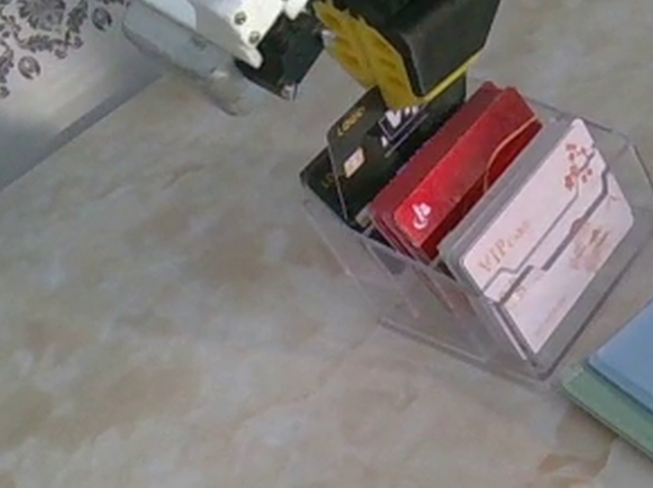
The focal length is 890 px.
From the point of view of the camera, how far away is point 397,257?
35.4 cm

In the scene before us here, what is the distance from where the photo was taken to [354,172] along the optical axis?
0.36 metres

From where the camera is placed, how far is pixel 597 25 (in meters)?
0.51

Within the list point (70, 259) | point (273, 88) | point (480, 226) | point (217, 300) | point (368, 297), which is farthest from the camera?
point (70, 259)

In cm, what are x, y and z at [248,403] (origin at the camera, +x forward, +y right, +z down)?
(39.8, -3.5, 7.2)

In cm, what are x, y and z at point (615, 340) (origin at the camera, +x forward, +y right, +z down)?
(33.9, 11.4, 3.8)

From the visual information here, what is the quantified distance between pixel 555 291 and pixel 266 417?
0.450 ft

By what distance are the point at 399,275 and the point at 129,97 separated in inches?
13.68

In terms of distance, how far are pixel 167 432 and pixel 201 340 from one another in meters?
0.05

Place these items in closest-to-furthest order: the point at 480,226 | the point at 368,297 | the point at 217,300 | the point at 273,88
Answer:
the point at 273,88 → the point at 480,226 → the point at 368,297 → the point at 217,300

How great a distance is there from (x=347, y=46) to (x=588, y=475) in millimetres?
178

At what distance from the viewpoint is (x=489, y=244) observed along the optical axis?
1.107 feet

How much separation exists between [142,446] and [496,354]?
0.17 metres

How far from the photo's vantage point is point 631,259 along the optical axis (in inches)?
14.75

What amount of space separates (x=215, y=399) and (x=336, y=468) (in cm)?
7.8

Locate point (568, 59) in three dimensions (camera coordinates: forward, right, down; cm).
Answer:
(50.0, 13.6, -10.2)

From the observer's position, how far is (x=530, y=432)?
33.6 cm

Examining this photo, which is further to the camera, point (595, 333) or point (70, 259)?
point (70, 259)

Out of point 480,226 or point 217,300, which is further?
point 217,300

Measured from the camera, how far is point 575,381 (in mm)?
336

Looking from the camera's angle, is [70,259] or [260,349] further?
[70,259]

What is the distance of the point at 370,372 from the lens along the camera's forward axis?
0.39 metres

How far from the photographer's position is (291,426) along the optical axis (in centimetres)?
37.9
